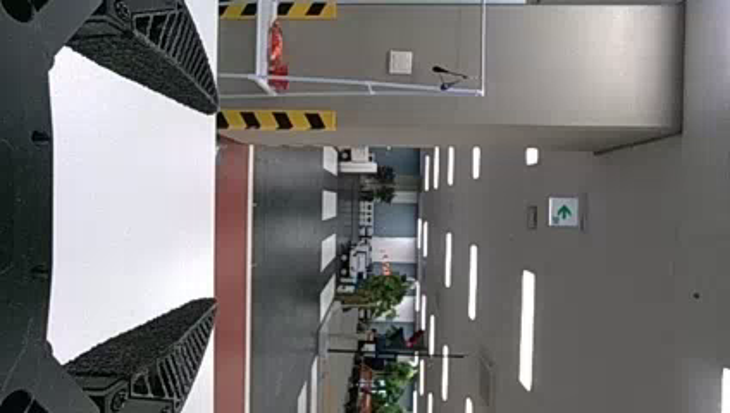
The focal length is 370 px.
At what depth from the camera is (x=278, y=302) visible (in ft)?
13.320

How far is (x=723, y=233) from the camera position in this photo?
1.749 m

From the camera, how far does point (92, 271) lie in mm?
365

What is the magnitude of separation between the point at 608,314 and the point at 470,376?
4.328 m

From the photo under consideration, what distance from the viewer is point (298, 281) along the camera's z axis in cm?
502.9

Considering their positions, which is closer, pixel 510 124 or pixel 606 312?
pixel 510 124

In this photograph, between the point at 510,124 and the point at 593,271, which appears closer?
the point at 510,124

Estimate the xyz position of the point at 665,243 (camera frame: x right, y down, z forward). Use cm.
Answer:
(171.1, 22.0, 210.3)

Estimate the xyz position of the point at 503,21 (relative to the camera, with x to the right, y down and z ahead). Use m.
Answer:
(0.768, -1.020, 2.056)

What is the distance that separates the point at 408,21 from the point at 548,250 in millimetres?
2610

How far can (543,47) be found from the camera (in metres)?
2.043

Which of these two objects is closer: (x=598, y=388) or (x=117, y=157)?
(x=117, y=157)

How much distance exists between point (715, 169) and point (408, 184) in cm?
764.7

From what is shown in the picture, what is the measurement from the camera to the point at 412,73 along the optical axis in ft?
6.843

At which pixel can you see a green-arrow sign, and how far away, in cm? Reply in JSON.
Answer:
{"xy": [565, 212], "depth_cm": 295.9}

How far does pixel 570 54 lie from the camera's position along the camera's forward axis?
6.680ft

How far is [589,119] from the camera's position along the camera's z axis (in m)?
2.027

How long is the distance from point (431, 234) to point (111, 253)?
834.8 cm
